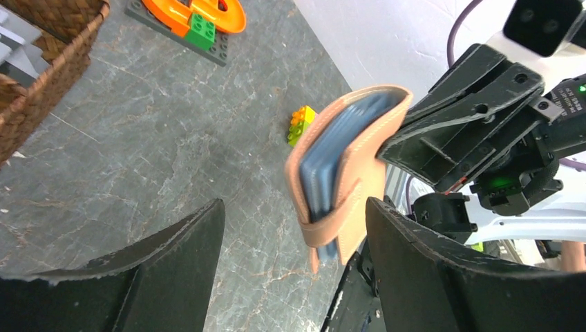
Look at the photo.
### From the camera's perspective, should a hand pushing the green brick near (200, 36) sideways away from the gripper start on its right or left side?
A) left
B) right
B

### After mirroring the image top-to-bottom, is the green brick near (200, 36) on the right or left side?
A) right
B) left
B

